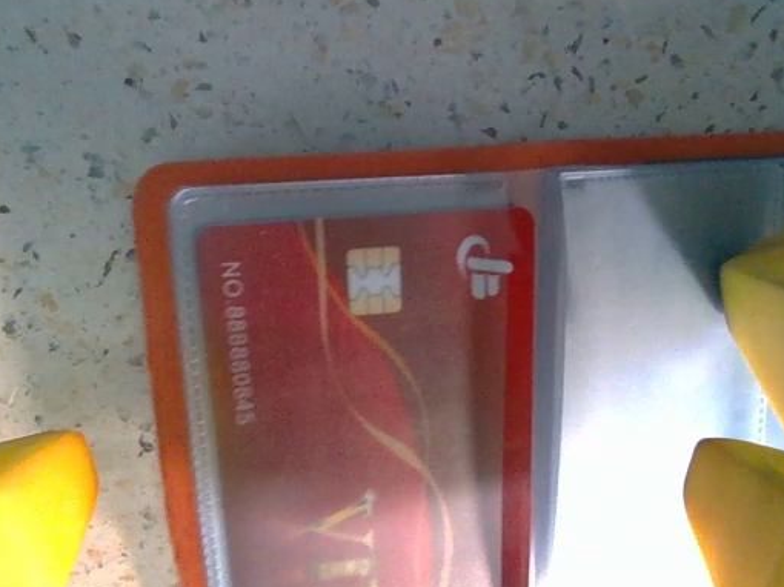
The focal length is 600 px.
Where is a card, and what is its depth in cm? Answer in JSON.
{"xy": [371, 338], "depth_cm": 10.8}
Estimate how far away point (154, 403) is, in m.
0.11
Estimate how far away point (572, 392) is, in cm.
11.6
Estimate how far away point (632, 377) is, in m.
0.12
